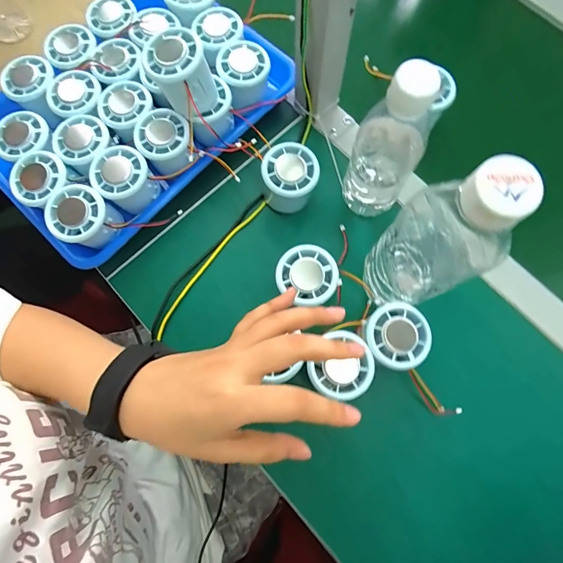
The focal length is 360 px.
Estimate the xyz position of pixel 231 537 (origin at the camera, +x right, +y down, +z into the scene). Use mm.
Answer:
(-67, 343, 500)

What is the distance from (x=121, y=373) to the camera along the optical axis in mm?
247

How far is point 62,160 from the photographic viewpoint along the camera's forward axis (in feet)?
1.188

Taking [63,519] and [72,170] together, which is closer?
[63,519]

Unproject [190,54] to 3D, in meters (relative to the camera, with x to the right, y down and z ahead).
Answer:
(-0.081, -0.202, 0.313)

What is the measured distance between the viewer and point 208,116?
36.5 centimetres

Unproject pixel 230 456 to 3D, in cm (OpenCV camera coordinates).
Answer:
(-3.2, 11.0, 23.3)

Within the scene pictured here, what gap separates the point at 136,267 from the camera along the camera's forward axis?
0.407m

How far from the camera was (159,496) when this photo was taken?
41.8 centimetres

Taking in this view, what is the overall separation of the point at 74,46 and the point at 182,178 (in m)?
0.198

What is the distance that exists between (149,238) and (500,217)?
343mm

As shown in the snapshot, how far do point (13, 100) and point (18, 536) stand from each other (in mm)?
403

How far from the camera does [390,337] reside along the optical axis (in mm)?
320

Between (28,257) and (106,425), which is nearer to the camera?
(106,425)

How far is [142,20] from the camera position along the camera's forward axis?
379mm

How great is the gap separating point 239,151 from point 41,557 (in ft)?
1.214

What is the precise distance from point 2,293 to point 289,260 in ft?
0.843

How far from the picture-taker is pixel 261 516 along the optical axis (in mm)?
532

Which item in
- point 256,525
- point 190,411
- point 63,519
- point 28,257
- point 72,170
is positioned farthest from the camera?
point 28,257

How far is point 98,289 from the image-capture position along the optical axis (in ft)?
2.492

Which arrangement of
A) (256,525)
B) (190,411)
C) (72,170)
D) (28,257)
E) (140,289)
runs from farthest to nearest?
(28,257) → (256,525) → (140,289) → (72,170) → (190,411)

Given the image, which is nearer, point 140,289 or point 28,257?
point 140,289

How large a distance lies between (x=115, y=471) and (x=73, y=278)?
517 mm
